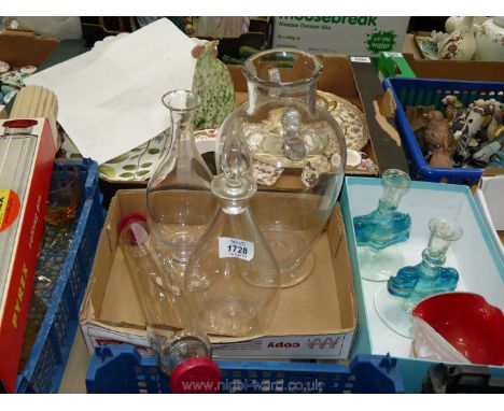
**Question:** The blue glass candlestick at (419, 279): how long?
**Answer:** around 15.4 cm

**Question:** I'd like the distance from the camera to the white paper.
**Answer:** around 126.6 cm

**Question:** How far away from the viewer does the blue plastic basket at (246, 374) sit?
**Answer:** around 86.6 cm

